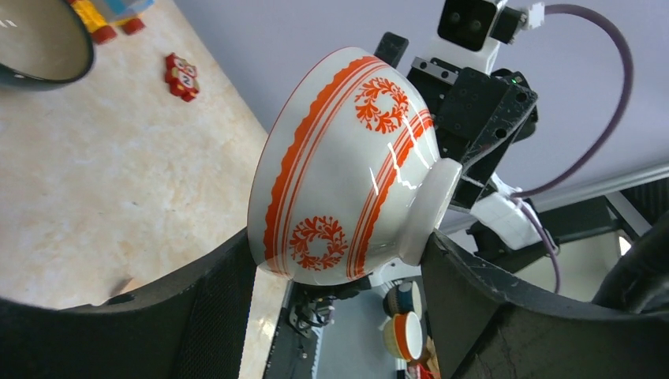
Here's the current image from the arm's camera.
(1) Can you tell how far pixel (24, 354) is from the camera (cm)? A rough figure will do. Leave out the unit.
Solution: 4
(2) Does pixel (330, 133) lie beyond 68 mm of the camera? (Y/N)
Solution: Y
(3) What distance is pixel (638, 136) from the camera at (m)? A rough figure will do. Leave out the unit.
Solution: 0.72
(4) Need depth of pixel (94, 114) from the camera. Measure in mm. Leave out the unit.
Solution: 410
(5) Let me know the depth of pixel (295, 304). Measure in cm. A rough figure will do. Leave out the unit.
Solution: 63
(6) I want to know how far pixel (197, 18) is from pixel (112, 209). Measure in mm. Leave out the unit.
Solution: 468
